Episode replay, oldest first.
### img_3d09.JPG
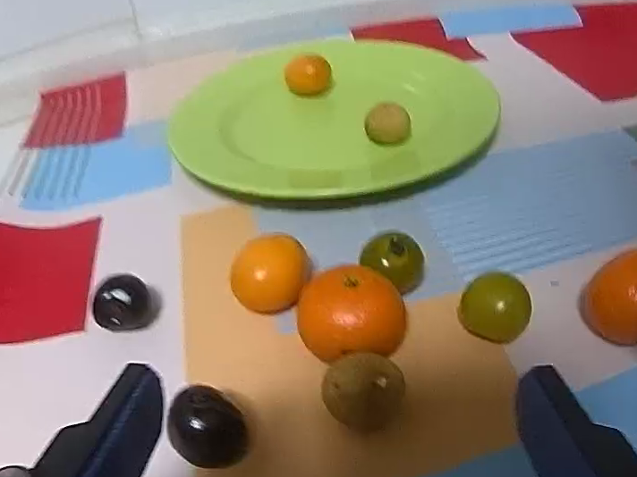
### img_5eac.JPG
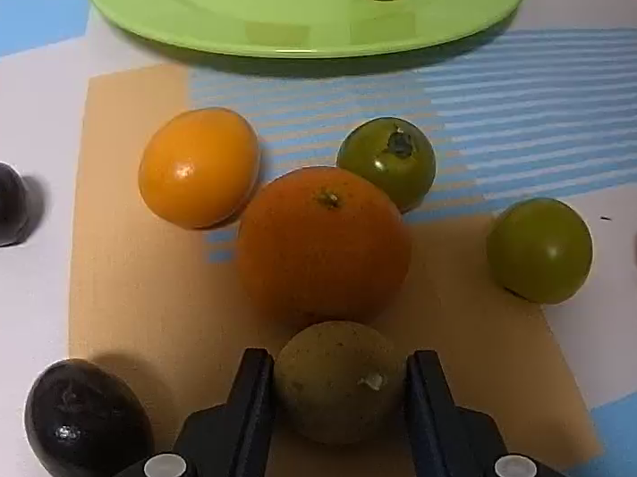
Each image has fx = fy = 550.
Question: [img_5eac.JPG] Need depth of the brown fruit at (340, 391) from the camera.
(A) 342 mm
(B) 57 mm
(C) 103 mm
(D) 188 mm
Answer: C

